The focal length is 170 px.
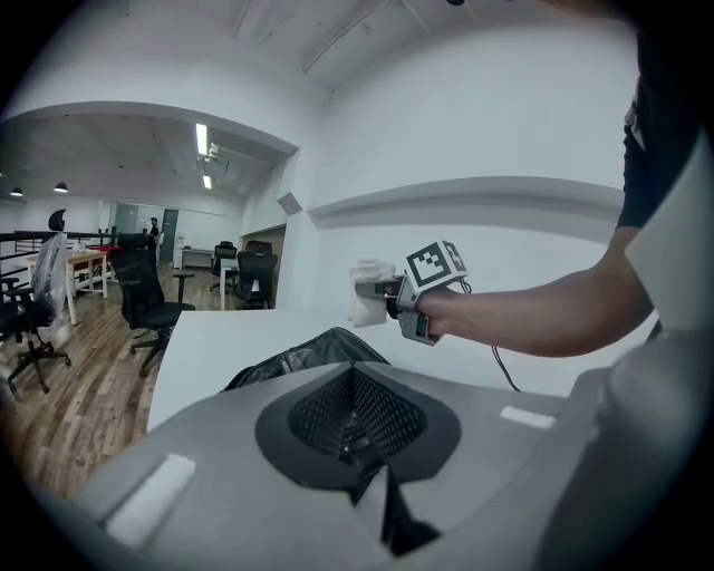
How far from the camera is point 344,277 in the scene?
51.47 inches

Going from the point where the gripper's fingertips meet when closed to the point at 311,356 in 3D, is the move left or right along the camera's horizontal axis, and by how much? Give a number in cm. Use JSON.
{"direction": "left", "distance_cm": 9.5}

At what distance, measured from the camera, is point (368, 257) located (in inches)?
44.82

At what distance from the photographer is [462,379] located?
450 millimetres

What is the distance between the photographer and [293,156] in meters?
1.473

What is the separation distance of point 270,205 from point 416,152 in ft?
9.171

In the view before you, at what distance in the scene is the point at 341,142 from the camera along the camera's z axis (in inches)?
46.43

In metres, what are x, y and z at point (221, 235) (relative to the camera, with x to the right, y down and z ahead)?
(-4.325, -1.562, 4.700)

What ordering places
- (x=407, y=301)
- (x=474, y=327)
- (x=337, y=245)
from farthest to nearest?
(x=337, y=245), (x=407, y=301), (x=474, y=327)

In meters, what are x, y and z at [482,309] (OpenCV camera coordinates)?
(0.172, 0.035, 0.186)

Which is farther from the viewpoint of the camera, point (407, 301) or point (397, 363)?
point (397, 363)

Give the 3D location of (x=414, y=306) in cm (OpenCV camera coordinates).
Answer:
(9.4, 3.5, 23.9)

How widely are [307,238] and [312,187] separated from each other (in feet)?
1.600

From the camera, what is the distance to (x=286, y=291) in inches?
65.14

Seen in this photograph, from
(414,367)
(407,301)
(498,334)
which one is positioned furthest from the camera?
(414,367)

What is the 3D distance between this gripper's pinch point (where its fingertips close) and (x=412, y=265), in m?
0.173

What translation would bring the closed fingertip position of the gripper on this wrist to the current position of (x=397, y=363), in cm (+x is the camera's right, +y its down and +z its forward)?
(15.2, 22.4, 42.5)

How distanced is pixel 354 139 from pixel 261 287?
2012mm

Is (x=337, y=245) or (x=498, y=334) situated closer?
(x=498, y=334)

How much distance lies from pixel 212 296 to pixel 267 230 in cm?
177.5

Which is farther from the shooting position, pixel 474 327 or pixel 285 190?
pixel 285 190

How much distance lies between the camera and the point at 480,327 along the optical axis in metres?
0.185

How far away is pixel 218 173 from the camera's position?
3154 millimetres

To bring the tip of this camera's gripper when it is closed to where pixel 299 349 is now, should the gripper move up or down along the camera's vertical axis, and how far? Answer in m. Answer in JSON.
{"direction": "down", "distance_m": 0.103}

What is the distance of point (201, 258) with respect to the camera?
444.6cm

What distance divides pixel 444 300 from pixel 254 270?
2.261 meters

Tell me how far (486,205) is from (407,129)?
2.016 feet
